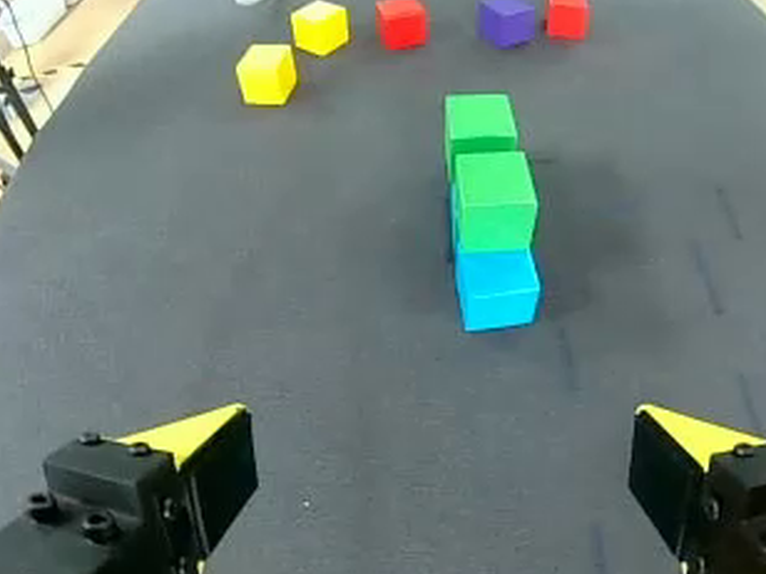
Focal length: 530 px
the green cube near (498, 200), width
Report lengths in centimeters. Approx. 3.0 centimeters
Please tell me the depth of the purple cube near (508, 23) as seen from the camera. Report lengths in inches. Approx. 14.3 inches
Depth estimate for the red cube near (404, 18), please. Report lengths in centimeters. Approx. 36.1 centimeters
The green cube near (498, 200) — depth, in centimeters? Approx. 20.2 centimeters
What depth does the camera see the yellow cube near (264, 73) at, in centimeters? Approx. 31.7 centimeters
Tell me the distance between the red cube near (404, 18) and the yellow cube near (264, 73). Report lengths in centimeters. Approx. 11.0 centimeters
